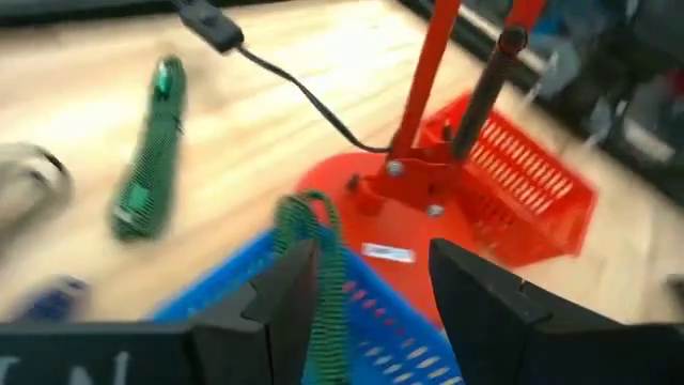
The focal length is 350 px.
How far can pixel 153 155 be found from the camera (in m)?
0.23

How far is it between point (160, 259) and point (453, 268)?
0.17 m

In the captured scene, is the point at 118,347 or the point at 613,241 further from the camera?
the point at 613,241

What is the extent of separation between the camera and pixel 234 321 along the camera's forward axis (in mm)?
58

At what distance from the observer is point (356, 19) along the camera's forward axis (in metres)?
0.48

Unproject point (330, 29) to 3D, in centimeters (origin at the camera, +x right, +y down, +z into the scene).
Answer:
(-1.8, -21.0, 43.5)

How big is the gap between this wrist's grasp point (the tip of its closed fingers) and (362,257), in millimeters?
106

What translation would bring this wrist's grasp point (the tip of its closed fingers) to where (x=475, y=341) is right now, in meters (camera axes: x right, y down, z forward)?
(0.019, 0.014, -0.032)

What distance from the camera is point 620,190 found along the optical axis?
44.8 centimetres

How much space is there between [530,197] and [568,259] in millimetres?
67

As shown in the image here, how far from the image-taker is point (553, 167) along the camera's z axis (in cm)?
31.9

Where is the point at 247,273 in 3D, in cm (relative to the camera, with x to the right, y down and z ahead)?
(-4.6, 3.6, 16.3)

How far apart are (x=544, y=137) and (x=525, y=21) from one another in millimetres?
382

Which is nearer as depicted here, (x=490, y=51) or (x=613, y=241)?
(x=613, y=241)

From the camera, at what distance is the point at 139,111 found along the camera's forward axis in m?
0.25

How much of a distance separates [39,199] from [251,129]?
14.3cm

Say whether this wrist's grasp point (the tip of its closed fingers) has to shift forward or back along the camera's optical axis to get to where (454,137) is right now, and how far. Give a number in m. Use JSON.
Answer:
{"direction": "forward", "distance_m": 0.066}

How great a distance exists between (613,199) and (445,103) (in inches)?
9.62

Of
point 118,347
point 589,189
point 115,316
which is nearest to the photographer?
point 118,347

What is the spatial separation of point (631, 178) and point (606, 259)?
21.1 centimetres

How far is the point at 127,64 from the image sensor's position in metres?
0.28

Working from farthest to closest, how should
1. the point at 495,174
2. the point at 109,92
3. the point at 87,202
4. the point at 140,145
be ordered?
the point at 495,174 → the point at 109,92 → the point at 140,145 → the point at 87,202

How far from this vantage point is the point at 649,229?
0.41 metres

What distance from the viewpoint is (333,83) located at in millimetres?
366

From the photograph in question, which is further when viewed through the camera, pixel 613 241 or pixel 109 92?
pixel 613 241

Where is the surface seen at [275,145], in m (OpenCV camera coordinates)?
(-0.057, -0.041, 0.282)

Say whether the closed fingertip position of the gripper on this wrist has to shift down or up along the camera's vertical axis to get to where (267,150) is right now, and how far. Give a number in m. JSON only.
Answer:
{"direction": "up", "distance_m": 0.055}
